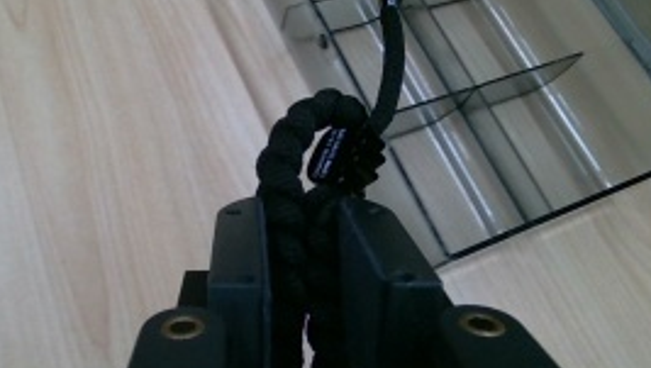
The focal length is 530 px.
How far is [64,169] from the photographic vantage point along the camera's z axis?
7.77 inches

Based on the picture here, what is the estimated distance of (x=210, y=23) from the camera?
24.3cm

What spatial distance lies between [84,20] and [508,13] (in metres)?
0.212

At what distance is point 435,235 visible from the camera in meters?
0.229

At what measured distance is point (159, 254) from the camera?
0.195m

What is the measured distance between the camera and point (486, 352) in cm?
6.6

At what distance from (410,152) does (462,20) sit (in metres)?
0.085

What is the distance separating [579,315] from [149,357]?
0.215 meters

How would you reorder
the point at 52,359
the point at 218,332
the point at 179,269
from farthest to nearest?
the point at 179,269
the point at 52,359
the point at 218,332

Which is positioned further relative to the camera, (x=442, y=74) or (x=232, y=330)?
(x=442, y=74)

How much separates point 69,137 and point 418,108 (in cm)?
15.1

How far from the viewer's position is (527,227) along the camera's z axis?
242 mm

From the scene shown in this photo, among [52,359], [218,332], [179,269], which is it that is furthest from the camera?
[179,269]

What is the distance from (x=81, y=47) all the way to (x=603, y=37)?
0.869 feet

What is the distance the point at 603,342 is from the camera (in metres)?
0.230

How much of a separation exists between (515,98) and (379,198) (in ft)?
0.300

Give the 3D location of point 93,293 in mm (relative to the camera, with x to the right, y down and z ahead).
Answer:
(-84, 40, 182)

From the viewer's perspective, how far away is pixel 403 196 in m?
0.233

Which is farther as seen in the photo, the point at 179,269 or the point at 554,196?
the point at 554,196

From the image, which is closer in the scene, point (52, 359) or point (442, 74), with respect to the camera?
point (52, 359)

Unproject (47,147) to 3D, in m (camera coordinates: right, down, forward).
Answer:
(-0.110, -0.015, 0.199)

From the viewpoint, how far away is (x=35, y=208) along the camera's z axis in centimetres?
18.9

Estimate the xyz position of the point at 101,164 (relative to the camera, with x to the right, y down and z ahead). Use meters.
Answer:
(-0.089, -0.008, 0.202)
